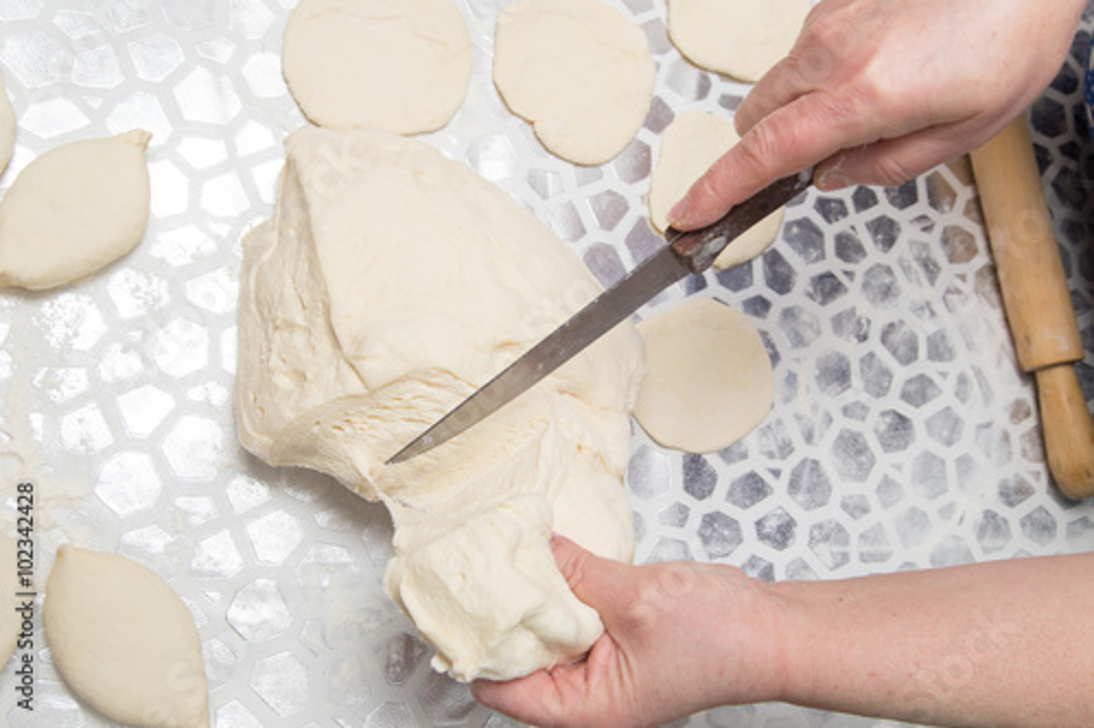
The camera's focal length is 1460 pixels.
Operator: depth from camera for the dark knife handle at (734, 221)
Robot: 67.8 cm
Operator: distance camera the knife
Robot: 67.7 cm
